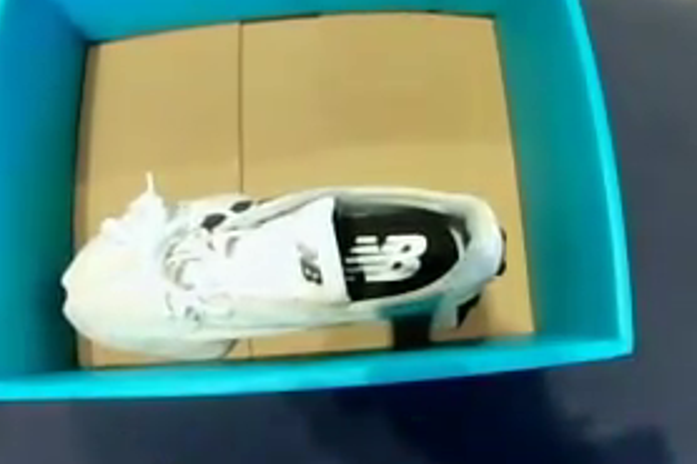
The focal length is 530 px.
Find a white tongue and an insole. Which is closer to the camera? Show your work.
White tongue: at (282, 259), depth ~ 27.1 cm
Insole: at (399, 252), depth ~ 33.3 cm
Compare the depths: 27.1 < 33.3
Closer to the camera: white tongue
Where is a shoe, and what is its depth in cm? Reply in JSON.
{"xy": [176, 279], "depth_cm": 28.6}
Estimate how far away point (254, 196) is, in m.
0.38
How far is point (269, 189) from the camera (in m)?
0.38
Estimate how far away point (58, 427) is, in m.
0.37
